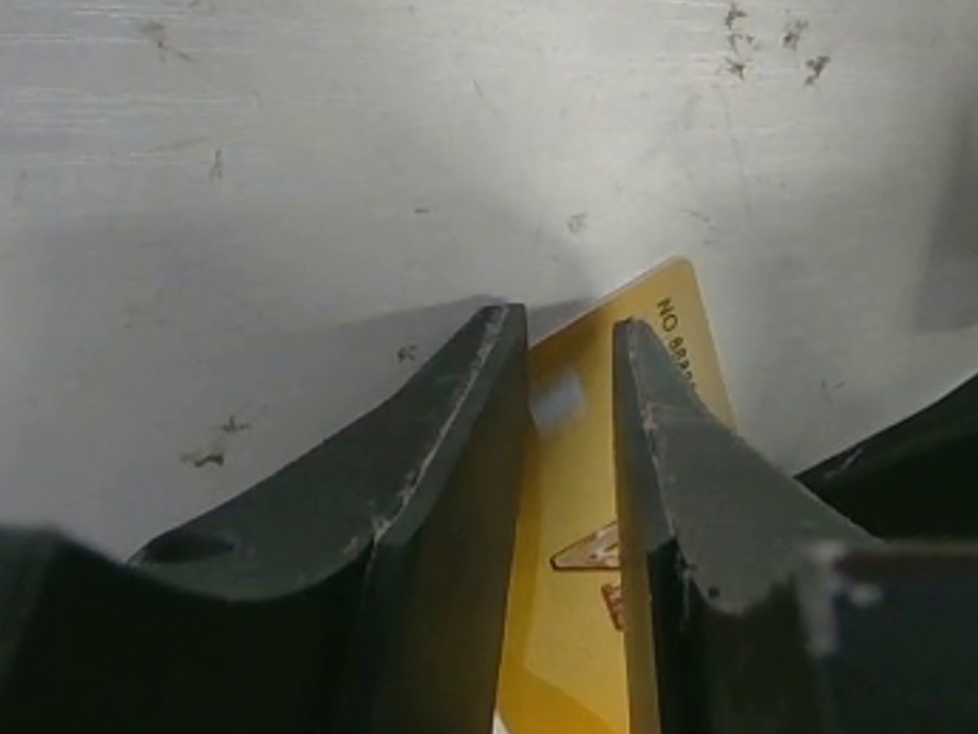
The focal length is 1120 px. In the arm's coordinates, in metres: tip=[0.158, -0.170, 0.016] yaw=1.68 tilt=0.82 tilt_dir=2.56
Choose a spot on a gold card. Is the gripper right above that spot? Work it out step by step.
Gold card: pixel (565, 650)
Spot straight below the gripper: (536, 321)
Offset right in the image ≈ 0.005 m
Offset up in the image ≈ -0.056 m
Image right, in the arm's axes = (cos(yaw), sin(yaw)) = (cos(1.68), sin(1.68)) = (-0.109, 0.994)
Image up, in the arm's axes = (-sin(yaw), cos(yaw)) = (-0.994, -0.109)
Move = offset right × image right + offset up × image up = 0.005 × (-0.109, 0.994) + (-0.056) × (-0.994, -0.109) = (0.055, 0.011) m
Target = tip + move = (0.158, -0.170) + (0.055, 0.011) = (0.213, -0.159) m
Distance to move = √(0.055² + 0.011²) = 0.056 m
Lined up (within 0.02 m)? 0.056 ≥ 0.02, so no
